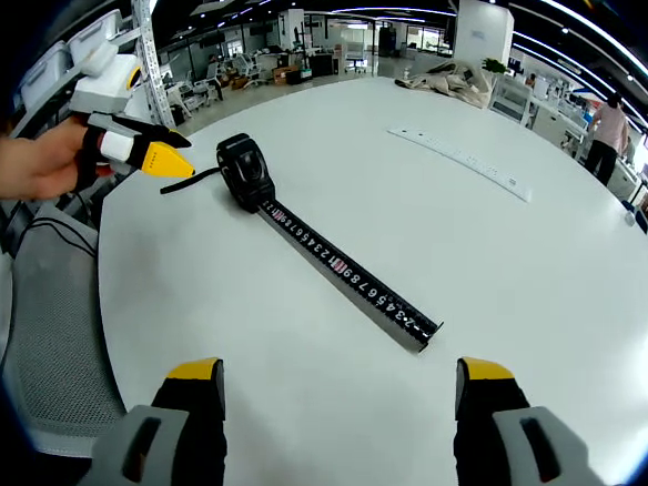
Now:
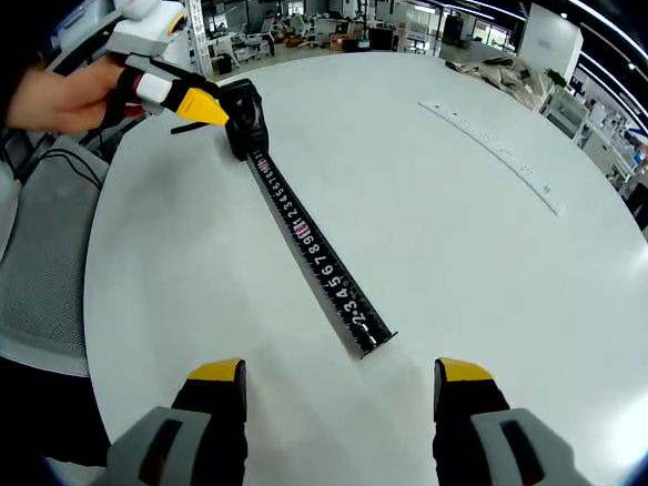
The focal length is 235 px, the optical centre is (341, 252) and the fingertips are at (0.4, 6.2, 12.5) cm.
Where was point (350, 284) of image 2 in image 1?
[394, 299]
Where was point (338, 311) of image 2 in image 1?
[393, 320]
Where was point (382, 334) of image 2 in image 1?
[431, 328]
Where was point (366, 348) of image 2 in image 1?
[424, 342]
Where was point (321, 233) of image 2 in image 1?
[357, 264]
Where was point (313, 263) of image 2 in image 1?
[359, 290]
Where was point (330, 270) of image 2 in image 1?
[374, 292]
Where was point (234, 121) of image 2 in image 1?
[243, 176]
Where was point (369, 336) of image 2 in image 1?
[422, 333]
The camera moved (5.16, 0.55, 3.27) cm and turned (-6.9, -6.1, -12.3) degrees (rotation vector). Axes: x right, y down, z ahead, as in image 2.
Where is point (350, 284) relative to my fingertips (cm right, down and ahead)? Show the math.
Match in image 1: (394, 299)
Lens distortion: small
Without the rotation = (394, 299) rotated by (6.9, 6.1, 12.3) degrees = (411, 284)
Shift in x = 411 − 350 = 61 px
Pixels from centre = 411 − 341 = 70 px
Depth = (focal length × move right − pixels from centre × move ahead) / shift = (235 × 5.16 − 70 × 3.27) / 61 = (1212.6 − 228.9) / 61 = 983.7 / 61 = 16.1 cm
Right of the camera = (x − centre x) × depth / focal length = (350 − 341) × 16.1 / 235 = 0.6 cm
Down from the camera = (y − centre y) × depth / focal length = (284 − 252) × 16.1 / 235 = 2.2 cm
Offset = (right, down, depth) − fingertips = (0.6, 2.2, 16.1) − (0.4, 6.2, 12.5) = (0.2, -4.0, 3.6) cm
Between the fingers? no
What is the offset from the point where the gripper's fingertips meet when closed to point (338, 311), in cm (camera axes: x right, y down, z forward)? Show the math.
Match in image 1: (393, 320)
Lens distortion: small
Without the rotation = (393, 320) rotated by (6.9, 6.1, 12.3) degrees = (405, 304)
Shift in x = 405 − 338 = 67 px
Pixels from centre = 405 − 341 = 64 px
Depth = (focal length × move right − pixels from centre × move ahead) / shift = (235 × 5.16 − 64 × 3.27) / 67 = (1212.6 − 209.28) / 67 = 1003.32 / 67 = 15.0 cm
Right of the camera = (x − centre x) × depth / focal length = (338 − 341) × 15.0 / 235 = -0.2 cm
Down from the camera = (y − centre y) × depth / focal length = (311 − 252) × 15.0 / 235 = 3.8 cm
Offset = (right, down, depth) − fingertips = (-0.2, 3.8, 15.0) − (0.4, 6.2, 12.5) = (-0.6, -2.4, 2.5) cm
Between the fingers? no
